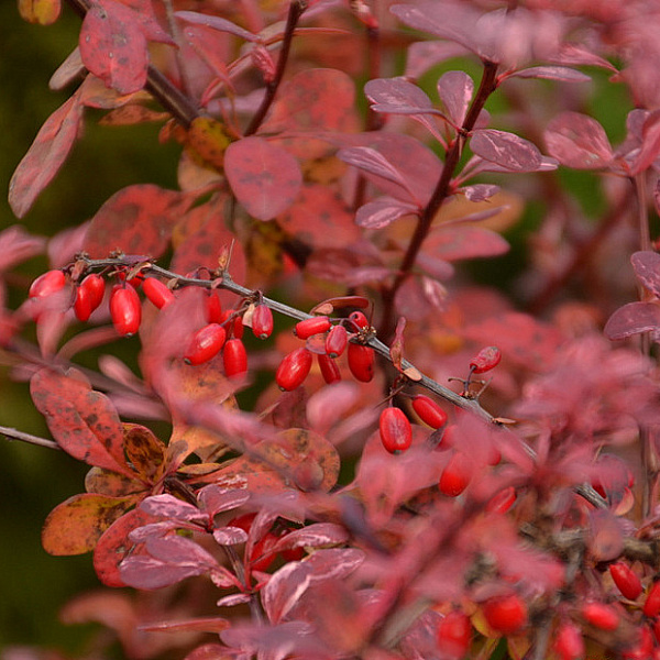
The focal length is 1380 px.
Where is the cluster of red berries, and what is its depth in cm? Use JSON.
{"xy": [328, 351], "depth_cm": 21.9}
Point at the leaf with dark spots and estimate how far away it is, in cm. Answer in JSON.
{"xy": [136, 221], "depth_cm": 27.5}
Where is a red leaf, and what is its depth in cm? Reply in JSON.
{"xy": [45, 155], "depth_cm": 24.6}
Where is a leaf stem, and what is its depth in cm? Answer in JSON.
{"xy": [438, 195], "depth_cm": 26.4}
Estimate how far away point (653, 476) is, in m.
0.242
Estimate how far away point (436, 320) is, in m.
0.315
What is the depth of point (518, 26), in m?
0.223
